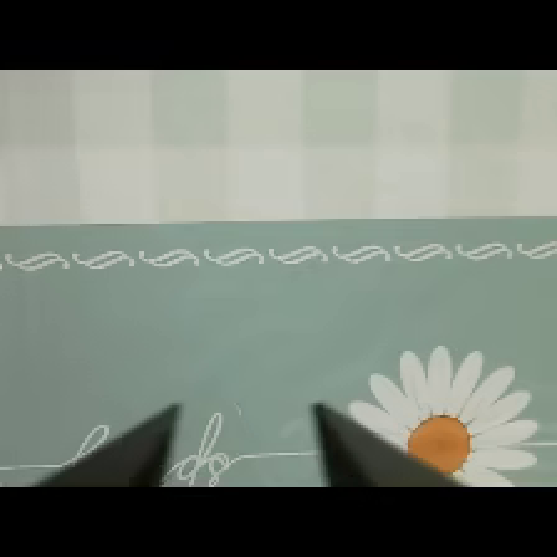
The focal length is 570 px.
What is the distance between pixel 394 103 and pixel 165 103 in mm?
122

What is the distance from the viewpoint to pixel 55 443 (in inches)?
12.72

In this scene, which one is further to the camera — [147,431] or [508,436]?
[508,436]

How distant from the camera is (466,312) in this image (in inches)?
12.82

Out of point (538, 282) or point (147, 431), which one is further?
point (538, 282)

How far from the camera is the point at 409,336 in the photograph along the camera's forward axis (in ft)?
1.07

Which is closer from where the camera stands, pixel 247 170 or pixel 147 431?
pixel 147 431

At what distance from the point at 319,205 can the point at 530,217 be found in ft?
0.39

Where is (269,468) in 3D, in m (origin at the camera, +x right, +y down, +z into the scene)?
(0.016, 0.093, 0.333)

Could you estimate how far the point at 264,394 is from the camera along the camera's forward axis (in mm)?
326

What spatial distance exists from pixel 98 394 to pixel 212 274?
9.3 cm

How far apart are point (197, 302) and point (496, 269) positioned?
17.0cm

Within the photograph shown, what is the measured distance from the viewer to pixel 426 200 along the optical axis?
31.6 centimetres

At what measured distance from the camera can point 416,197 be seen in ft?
1.03

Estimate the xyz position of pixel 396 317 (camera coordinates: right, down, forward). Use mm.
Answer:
(88, 4, 324)

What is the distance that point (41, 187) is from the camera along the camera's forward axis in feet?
0.99

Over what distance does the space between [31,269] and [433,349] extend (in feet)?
0.75

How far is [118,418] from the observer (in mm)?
323

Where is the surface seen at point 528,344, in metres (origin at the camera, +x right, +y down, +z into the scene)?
(0.165, 0.020, 0.330)

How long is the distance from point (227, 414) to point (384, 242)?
0.430ft

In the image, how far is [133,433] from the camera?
166 mm
